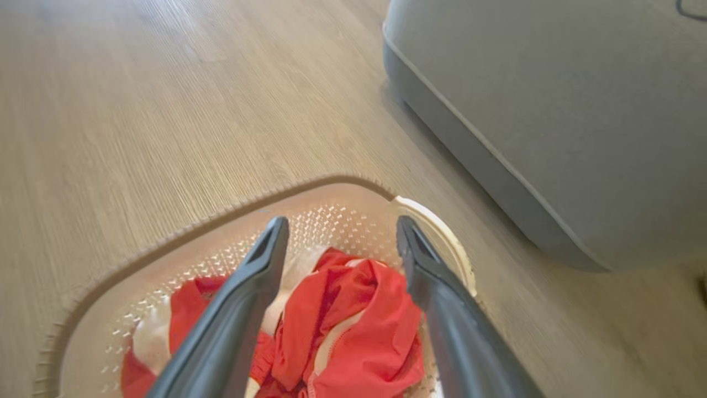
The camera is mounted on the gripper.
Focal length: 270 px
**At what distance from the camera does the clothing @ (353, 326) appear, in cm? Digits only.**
25.4

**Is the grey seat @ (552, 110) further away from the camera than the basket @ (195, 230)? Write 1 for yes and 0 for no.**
1

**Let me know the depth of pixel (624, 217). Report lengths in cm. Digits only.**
31.3

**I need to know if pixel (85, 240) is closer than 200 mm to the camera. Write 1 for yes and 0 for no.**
0

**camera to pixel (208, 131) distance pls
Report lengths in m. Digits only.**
0.435

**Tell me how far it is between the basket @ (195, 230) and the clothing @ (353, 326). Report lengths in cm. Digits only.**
16.3

